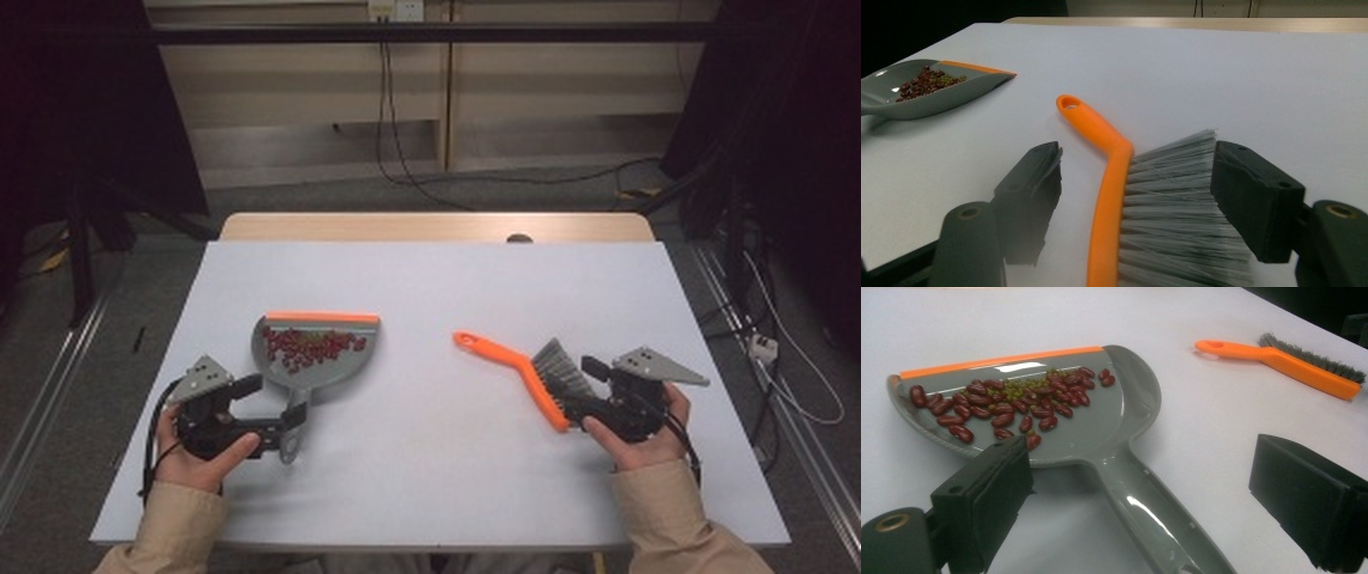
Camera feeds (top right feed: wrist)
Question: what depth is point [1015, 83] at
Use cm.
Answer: Roughly 32.3 cm.

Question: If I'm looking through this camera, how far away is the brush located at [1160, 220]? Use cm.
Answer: About 14.6 cm from the camera.

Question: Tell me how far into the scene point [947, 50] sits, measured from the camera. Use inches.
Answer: I'd estimate 18.6 in.

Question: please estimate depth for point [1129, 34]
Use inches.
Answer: Depth: 14.9 in.

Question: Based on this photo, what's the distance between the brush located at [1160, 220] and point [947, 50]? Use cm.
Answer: Straight line: 51.3 cm.

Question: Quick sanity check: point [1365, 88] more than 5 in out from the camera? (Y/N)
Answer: Y

